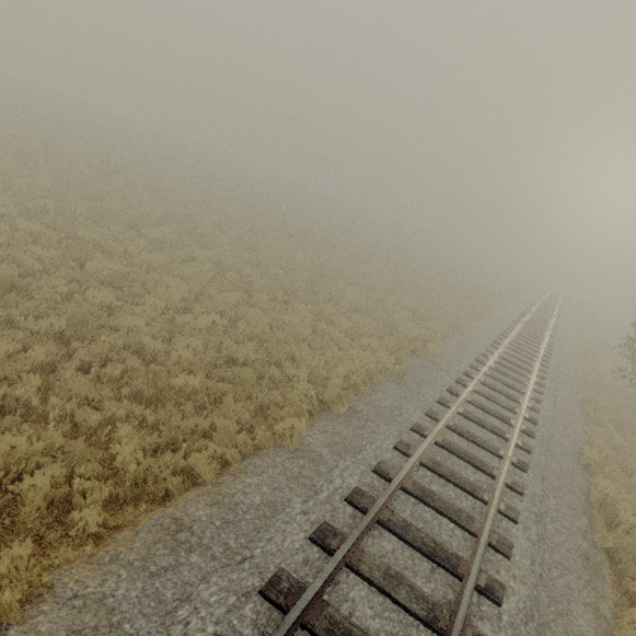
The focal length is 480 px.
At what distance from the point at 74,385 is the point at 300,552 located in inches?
178

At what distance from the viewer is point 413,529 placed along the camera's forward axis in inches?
287

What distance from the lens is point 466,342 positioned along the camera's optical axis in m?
19.4

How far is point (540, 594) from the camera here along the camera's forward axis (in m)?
7.22

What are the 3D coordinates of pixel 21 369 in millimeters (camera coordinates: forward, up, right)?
(8625, -799, -4781)

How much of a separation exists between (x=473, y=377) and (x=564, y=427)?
3.03 meters

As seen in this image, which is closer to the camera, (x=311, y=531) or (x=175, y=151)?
(x=311, y=531)

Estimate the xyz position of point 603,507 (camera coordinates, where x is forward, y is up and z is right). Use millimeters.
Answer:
(11367, -4533, 6918)

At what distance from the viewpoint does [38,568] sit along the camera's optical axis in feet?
19.1

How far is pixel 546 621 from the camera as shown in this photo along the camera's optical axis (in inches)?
267

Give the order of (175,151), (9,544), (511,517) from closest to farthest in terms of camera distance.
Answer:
(9,544) → (511,517) → (175,151)

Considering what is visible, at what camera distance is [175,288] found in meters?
13.0

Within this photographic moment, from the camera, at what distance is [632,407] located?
64.6ft

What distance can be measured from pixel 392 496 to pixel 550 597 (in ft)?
8.89

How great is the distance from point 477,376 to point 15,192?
1660 centimetres

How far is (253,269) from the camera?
18.6m

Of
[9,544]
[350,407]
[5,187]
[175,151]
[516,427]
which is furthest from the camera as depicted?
[175,151]

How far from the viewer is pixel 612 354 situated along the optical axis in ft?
102

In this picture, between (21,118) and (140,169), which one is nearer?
(140,169)

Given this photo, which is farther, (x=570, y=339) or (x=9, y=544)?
(x=570, y=339)
